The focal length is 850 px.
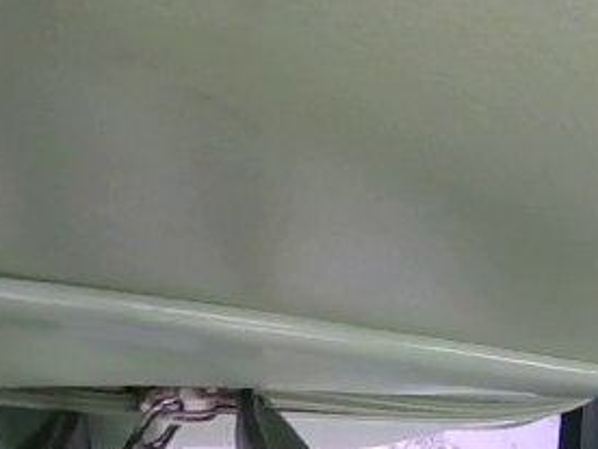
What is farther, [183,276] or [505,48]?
[183,276]

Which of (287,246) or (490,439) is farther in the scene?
(490,439)

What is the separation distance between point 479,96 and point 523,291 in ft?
0.172

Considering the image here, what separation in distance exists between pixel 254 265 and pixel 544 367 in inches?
3.01

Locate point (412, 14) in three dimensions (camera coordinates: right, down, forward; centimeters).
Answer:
(0.9, -1.7, 7.5)

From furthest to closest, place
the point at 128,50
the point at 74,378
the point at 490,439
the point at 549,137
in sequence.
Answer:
1. the point at 490,439
2. the point at 74,378
3. the point at 549,137
4. the point at 128,50

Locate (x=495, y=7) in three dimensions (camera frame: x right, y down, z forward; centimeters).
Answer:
(1.6, -1.8, 7.6)

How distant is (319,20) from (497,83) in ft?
0.070

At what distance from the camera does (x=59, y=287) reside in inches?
4.06

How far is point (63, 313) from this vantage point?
0.341 ft

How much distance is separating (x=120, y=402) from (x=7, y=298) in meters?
0.048

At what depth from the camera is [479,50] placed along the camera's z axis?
81 millimetres

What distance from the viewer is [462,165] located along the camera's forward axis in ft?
0.317

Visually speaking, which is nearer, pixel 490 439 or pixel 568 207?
pixel 568 207

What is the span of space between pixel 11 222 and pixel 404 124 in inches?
1.66

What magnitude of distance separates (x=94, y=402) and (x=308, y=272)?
0.167ft

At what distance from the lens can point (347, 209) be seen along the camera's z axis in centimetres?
10.1

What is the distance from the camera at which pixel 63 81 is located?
7.2 cm

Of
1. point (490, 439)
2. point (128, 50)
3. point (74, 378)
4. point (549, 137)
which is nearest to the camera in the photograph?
point (128, 50)

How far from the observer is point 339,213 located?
101 millimetres

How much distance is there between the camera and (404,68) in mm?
80

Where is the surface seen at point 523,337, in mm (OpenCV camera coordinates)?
(38, 19, 150)

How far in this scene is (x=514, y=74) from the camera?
0.277 feet
